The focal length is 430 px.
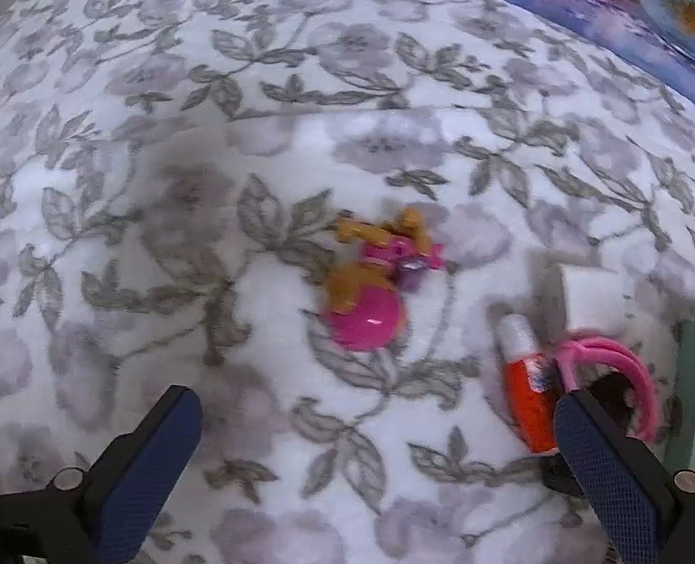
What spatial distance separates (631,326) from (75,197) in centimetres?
37.2

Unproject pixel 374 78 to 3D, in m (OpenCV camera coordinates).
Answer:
(0.018, -0.149, 0.286)

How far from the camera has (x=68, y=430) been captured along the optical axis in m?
0.19

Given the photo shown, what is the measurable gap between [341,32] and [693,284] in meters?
0.34

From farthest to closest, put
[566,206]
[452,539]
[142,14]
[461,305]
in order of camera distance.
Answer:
[142,14], [566,206], [461,305], [452,539]

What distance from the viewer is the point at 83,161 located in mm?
244

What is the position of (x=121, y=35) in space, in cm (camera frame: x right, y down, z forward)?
(-21.5, -22.5, 30.5)

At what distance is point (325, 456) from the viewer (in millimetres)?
196

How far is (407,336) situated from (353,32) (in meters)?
0.25

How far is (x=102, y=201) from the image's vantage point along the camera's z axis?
0.24 meters

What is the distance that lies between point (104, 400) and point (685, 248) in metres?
0.40

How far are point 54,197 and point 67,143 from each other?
4.6 cm

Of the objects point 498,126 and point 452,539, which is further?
point 498,126

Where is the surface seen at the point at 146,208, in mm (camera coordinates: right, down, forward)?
(-125, -44, 239)

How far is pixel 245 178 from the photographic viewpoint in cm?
24.9

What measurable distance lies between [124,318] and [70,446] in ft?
0.27

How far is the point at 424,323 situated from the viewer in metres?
0.22

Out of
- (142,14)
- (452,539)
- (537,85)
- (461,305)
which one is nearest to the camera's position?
(452,539)

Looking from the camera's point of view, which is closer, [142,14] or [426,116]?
[426,116]

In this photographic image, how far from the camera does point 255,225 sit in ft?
0.78

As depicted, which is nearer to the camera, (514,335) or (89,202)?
(514,335)

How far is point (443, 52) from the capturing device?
30.1 centimetres

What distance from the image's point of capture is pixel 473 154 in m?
0.26
